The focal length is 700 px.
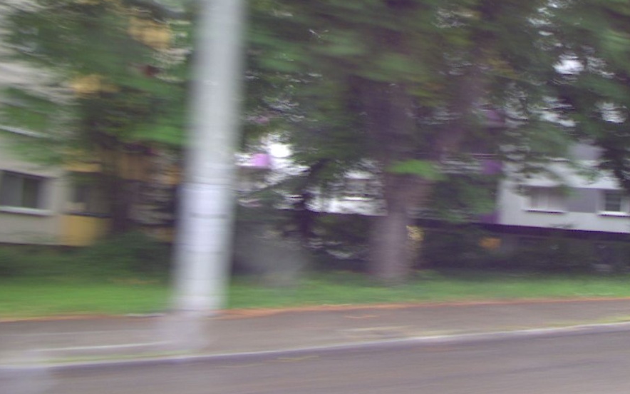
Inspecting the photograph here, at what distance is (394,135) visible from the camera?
1351 centimetres

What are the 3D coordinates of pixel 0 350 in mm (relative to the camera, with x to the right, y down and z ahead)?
(-3469, 1643, 8122)

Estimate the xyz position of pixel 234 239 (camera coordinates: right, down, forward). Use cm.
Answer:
(-228, 120, 2073)

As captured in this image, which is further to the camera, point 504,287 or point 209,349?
point 504,287

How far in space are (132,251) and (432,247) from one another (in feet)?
49.1

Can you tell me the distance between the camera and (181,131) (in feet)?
39.8

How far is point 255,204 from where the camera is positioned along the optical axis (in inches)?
924

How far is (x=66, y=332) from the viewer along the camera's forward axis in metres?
9.20

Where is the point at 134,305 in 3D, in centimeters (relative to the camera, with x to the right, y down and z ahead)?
(-270, 159, 1091)

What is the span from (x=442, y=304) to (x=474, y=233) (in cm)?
2854

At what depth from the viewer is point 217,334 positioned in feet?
30.9

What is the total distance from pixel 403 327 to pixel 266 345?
7.50 feet

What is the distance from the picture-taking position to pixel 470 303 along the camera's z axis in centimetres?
1269

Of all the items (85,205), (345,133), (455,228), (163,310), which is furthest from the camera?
(455,228)

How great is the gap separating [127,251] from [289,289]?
22.9ft

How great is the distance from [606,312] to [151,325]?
778 centimetres

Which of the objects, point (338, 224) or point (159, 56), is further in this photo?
point (338, 224)

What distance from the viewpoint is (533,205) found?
126 feet

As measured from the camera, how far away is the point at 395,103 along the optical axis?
13.2 metres

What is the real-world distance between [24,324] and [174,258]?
1186 cm

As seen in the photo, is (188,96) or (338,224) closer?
(188,96)

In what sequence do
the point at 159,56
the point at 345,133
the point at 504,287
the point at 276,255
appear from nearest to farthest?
1. the point at 159,56
2. the point at 504,287
3. the point at 345,133
4. the point at 276,255

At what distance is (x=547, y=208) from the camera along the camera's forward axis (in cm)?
3796
